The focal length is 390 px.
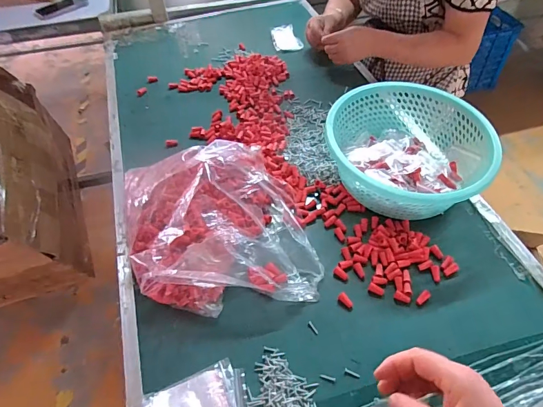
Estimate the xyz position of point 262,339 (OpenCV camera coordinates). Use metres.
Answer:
(-0.011, 0.185, 0.528)

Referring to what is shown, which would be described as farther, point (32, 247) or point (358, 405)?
point (32, 247)

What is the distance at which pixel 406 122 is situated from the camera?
28.87 inches

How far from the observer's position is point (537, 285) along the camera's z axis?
54.3 cm

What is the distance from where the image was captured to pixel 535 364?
0.475 meters

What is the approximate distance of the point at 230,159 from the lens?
2.098ft

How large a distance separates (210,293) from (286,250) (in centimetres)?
13.0

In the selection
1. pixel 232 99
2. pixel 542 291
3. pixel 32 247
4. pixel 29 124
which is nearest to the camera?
pixel 542 291

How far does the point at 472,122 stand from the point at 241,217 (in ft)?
1.392

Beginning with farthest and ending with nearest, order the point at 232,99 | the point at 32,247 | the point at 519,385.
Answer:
the point at 32,247 → the point at 232,99 → the point at 519,385

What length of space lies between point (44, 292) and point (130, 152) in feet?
2.826

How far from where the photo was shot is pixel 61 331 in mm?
1356

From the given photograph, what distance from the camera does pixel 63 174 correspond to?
55.92 inches

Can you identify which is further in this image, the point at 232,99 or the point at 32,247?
the point at 32,247

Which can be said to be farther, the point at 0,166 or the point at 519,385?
the point at 0,166

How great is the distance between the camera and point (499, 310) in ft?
1.685

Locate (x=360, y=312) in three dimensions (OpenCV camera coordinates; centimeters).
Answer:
(12.6, 15.3, 53.9)

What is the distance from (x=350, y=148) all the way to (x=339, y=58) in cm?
31.2

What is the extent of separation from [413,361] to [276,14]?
3.493 ft

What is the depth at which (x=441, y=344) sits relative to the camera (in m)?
0.507

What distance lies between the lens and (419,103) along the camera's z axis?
704 millimetres

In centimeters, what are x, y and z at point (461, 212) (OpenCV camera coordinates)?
(32.4, 1.5, 63.7)

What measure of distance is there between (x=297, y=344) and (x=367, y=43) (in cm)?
69.5
